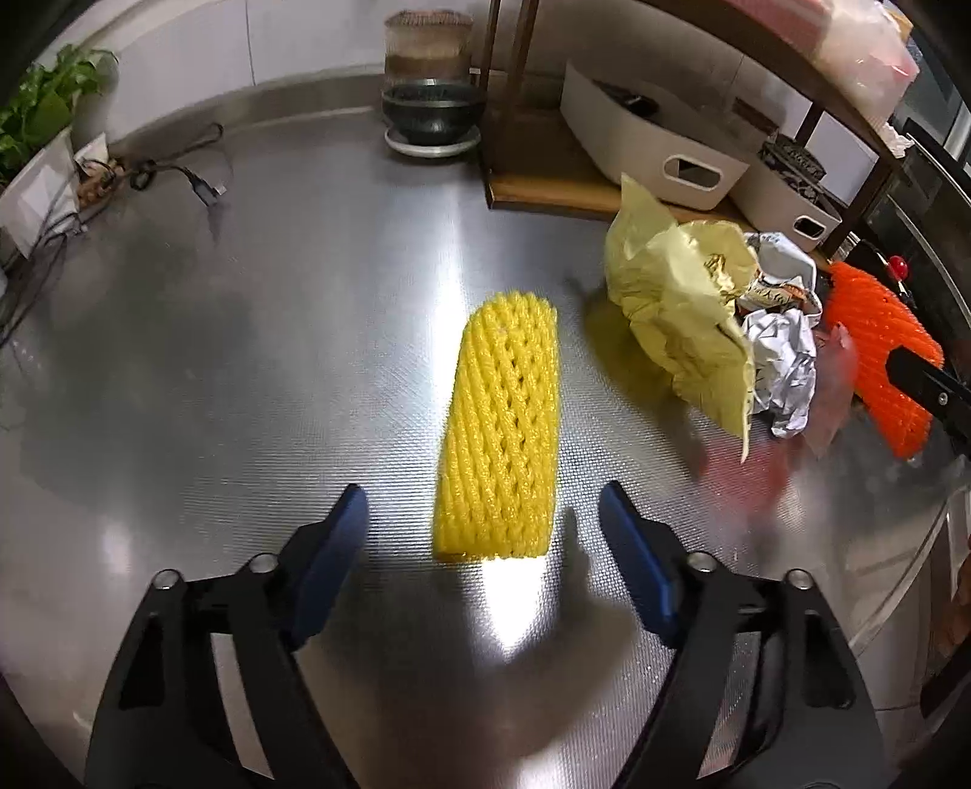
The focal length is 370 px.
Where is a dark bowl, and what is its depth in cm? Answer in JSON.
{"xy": [429, 110], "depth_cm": 21.1}
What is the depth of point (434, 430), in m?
0.148
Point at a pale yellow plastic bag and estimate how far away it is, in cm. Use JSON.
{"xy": [675, 280], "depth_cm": 11.8}
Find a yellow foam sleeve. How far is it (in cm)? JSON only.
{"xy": [497, 467], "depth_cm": 11.3}
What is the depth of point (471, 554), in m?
0.108
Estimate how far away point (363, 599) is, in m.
0.113
